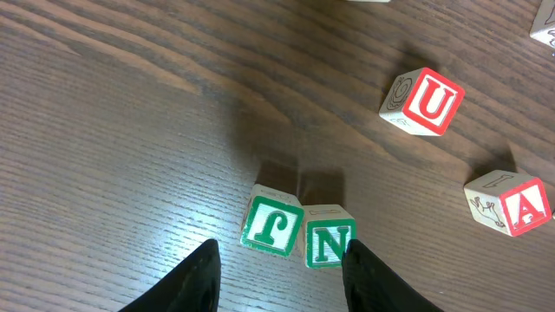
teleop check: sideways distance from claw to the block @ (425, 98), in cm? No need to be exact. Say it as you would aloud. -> right by eight centimetres
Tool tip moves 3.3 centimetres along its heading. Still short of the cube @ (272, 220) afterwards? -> yep
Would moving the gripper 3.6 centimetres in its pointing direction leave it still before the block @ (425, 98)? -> yep
